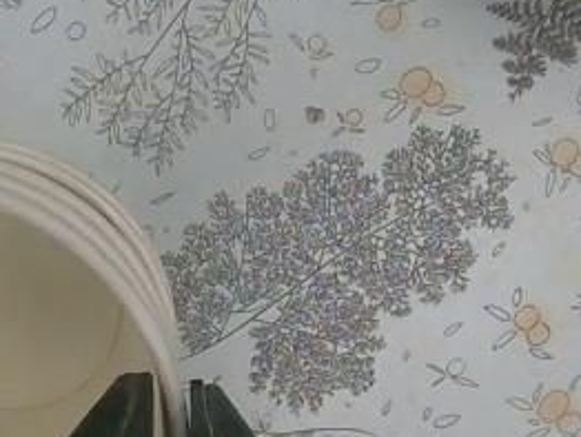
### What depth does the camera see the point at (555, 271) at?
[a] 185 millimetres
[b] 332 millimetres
b

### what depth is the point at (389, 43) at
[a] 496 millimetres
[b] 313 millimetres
b

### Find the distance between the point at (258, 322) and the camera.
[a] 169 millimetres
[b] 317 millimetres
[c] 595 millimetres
b

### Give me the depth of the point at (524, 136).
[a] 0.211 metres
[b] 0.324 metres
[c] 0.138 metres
b

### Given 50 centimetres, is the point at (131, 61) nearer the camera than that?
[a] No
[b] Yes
b

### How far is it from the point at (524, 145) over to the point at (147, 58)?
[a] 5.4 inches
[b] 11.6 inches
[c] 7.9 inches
a

